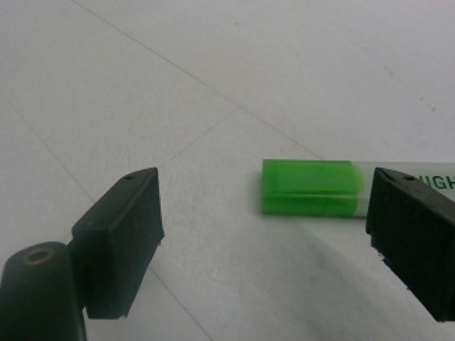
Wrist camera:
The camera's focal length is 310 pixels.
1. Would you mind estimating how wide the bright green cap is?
2.4 cm.
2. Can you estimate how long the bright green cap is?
4.2 cm.
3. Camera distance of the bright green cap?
13.3 cm.
